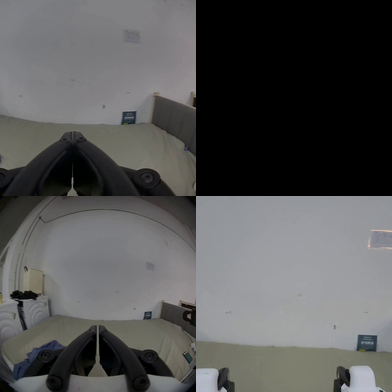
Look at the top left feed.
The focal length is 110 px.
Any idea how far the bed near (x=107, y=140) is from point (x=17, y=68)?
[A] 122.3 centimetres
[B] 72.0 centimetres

A

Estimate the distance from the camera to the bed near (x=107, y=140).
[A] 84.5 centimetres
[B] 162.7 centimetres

A

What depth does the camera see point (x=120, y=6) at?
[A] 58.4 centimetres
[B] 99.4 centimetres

B

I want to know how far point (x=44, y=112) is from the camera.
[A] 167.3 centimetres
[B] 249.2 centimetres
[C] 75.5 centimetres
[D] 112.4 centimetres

D

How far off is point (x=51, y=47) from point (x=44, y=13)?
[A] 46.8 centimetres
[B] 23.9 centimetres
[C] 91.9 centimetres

A

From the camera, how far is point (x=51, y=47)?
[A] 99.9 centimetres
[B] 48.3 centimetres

A

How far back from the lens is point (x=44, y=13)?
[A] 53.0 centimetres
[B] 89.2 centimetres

B

